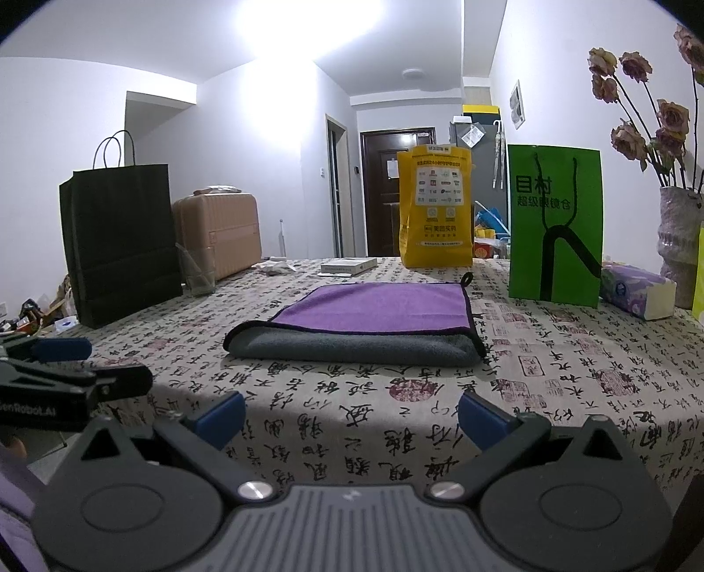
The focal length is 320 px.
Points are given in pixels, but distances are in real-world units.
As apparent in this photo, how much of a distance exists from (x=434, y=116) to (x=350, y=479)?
5.210 m

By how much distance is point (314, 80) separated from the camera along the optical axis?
9.925 feet

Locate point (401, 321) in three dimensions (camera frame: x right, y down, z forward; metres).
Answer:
(0.065, 0.004, 0.435)

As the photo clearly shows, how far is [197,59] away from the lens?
7.605 ft

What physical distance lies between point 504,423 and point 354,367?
0.803ft

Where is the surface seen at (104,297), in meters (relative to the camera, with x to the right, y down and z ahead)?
(-0.504, -0.043, 0.522)

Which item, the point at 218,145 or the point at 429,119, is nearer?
the point at 218,145

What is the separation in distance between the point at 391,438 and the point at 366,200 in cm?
505.5

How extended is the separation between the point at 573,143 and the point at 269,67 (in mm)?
3108

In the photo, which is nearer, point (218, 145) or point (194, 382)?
point (194, 382)

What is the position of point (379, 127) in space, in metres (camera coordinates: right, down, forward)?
(0.409, -2.980, 4.479)

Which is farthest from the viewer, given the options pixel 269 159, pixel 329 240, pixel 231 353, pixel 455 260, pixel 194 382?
pixel 329 240

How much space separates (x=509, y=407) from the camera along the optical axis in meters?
0.238

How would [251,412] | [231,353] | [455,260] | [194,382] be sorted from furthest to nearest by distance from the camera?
[455,260] → [231,353] → [194,382] → [251,412]

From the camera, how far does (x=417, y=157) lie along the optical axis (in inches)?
27.65

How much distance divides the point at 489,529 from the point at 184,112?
4.398 meters

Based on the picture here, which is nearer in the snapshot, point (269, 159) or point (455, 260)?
point (455, 260)

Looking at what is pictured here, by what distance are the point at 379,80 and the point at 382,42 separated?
1109 millimetres

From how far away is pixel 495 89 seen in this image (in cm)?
260.4

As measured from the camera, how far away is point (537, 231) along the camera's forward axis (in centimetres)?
47.1

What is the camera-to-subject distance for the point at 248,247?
0.928 metres

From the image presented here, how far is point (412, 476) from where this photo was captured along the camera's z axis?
0.770 feet

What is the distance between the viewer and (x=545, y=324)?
0.398 meters
